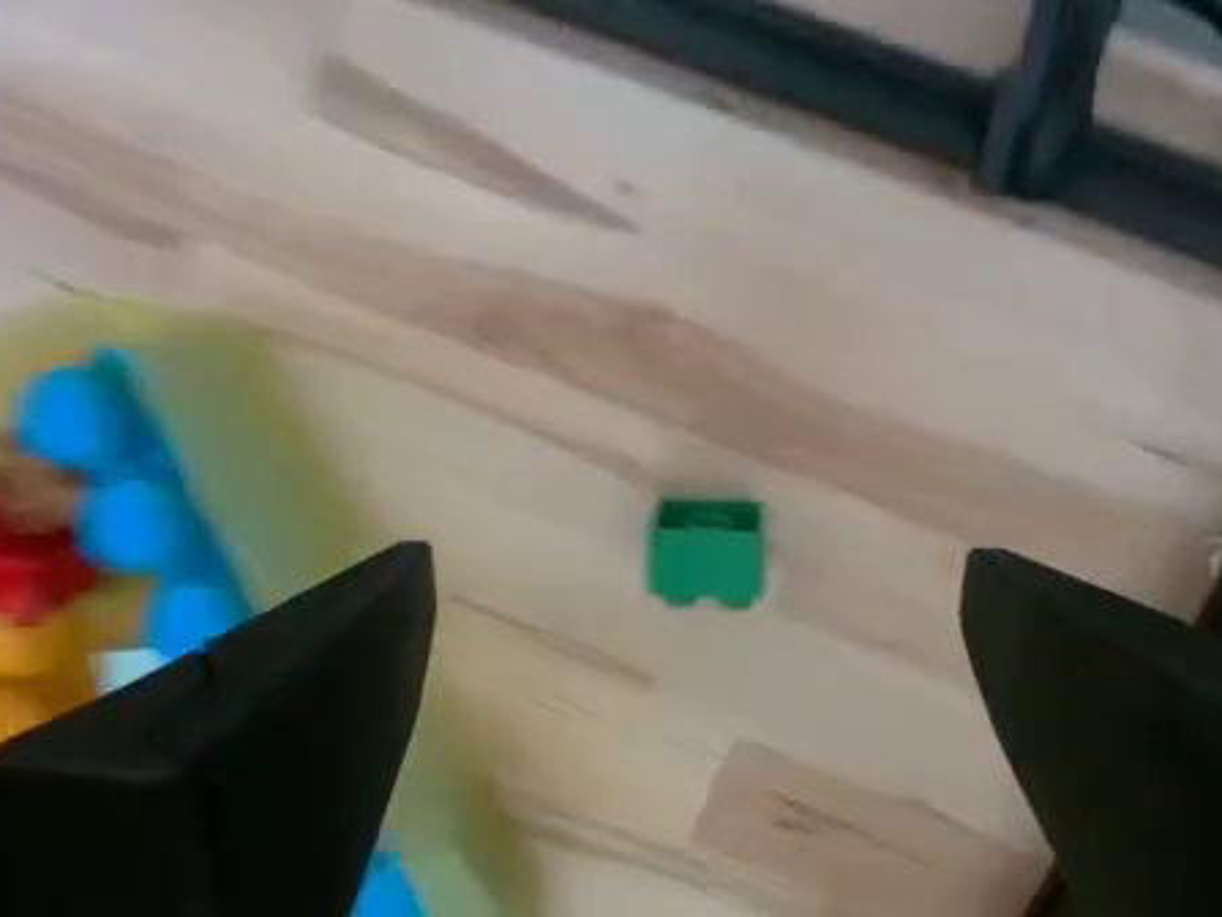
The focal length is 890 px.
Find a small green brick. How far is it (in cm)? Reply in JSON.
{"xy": [705, 549], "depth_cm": 25.0}
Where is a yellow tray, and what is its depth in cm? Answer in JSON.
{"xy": [265, 413], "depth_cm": 28.9}
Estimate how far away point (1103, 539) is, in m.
0.260
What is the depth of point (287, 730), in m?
0.070
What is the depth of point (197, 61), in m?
0.268
